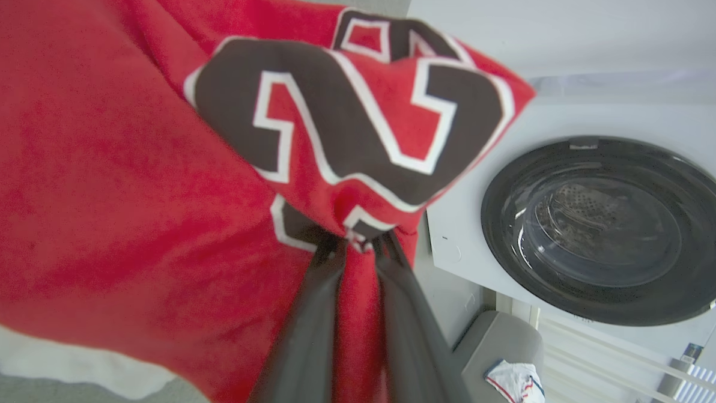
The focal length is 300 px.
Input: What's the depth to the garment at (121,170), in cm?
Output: About 8.4 cm from the camera.
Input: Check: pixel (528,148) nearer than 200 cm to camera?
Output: Yes.
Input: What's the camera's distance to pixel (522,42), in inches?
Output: I'd estimate 25.6 in.
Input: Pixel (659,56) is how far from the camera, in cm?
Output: 54.3 cm.
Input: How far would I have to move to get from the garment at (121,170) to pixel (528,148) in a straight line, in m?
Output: About 0.767 m.
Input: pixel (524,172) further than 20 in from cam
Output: Yes.
